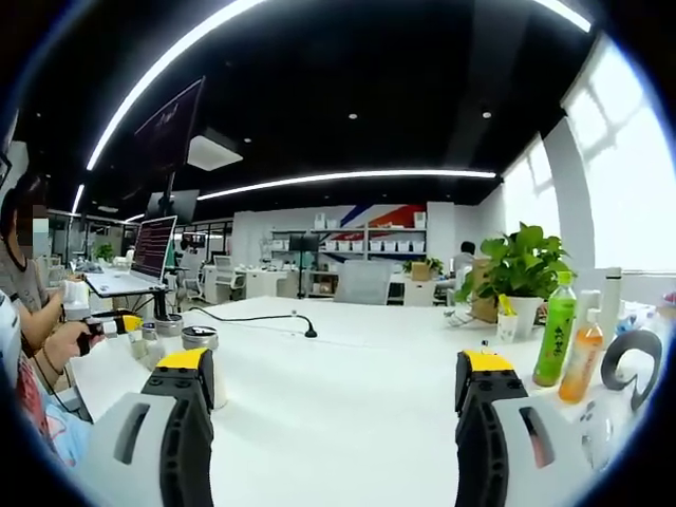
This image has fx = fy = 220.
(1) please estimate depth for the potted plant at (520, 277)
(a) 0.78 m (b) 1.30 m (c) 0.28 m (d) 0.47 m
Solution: d
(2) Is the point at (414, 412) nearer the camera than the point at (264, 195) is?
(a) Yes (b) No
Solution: a
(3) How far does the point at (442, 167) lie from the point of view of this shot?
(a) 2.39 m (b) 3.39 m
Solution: b
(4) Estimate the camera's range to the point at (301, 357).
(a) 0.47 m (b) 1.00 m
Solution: a
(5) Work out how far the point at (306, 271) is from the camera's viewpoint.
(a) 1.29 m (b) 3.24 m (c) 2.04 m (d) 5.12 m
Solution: d
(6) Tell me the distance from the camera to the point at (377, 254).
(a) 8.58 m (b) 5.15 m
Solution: b
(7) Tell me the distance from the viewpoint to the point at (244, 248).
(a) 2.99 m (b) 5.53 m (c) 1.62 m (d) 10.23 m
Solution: b
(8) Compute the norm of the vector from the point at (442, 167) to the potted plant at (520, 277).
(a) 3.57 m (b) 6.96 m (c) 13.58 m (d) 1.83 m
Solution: a
